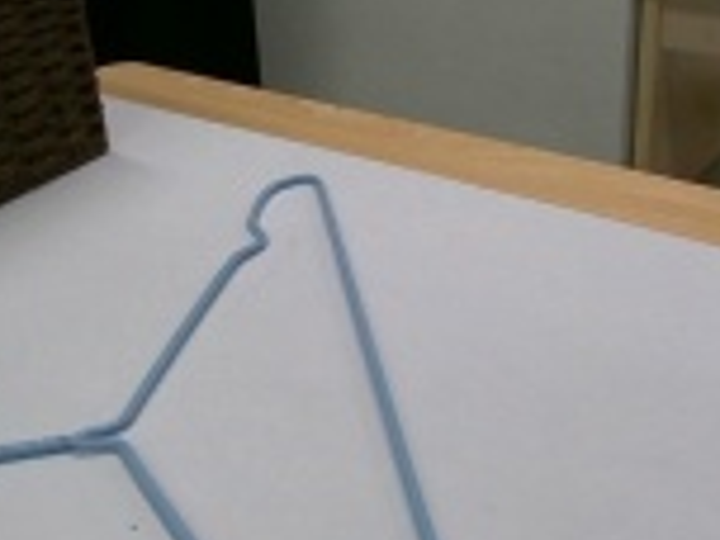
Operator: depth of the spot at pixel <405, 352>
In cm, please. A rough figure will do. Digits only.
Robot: 41
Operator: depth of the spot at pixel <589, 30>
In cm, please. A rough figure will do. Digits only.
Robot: 152
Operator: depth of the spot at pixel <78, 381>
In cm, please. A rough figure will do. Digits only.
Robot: 41
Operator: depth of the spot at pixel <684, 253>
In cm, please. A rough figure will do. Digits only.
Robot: 45
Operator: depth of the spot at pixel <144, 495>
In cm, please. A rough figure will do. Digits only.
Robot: 35
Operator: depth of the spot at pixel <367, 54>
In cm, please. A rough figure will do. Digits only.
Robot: 179
